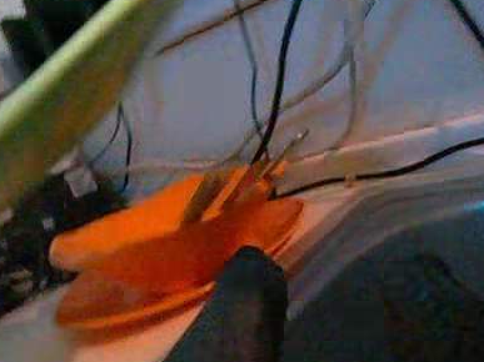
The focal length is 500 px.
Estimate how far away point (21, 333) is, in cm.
43.7
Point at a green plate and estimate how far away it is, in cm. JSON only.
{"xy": [5, 156], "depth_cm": 9.9}
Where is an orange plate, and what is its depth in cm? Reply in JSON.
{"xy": [96, 302], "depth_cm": 38.0}
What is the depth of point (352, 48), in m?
0.449
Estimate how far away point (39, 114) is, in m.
0.102
